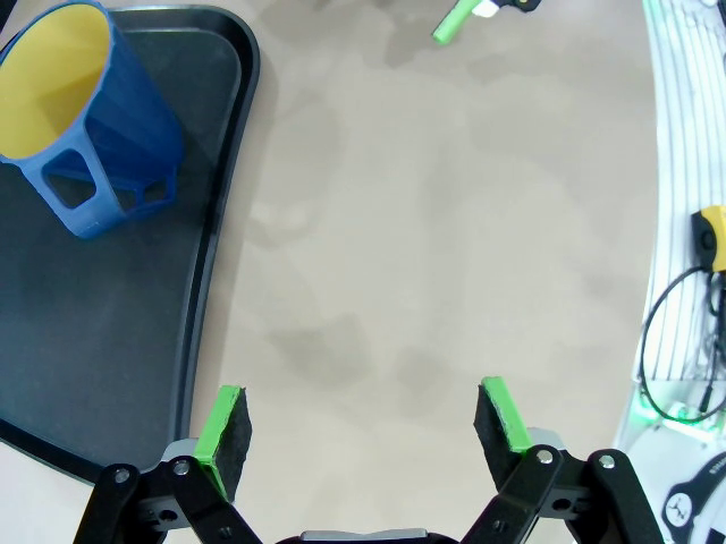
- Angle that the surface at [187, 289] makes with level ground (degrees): 7°
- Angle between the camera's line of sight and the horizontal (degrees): 86°
